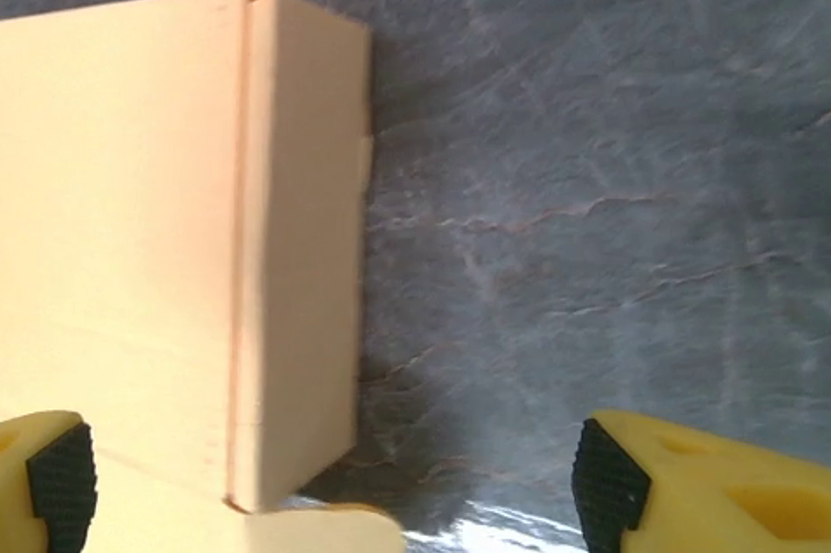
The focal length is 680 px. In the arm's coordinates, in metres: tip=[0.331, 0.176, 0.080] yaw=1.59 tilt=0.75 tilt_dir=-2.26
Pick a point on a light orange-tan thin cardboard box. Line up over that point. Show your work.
Light orange-tan thin cardboard box: at (123, 182)
Going straight down, the gripper lands at: (505, 350)
Error right in the image ≈ -0.069 m
Error up in the image ≈ 0.035 m
Image right, in the arm's axes = (cos(yaw), sin(yaw)) = (cos(1.59), sin(1.59)) = (-0.019, 1.000)
Image up, in the arm's axes = (-sin(yaw), cos(yaw)) = (-1.000, -0.019)
Move = error right × image right + error up × image up = -0.069 × (-0.019, 1.000) + 0.035 × (-1.000, -0.019) = (-0.034, -0.070) m
Goal = tip + move = (0.331, 0.176) + (-0.034, -0.070) = (0.297, 0.106) m
Distance to move = √((-0.034)² + (-0.070)²) = 0.078 m
Lined up already (within 0.02 m)? 0.078 ≥ 0.02, so no
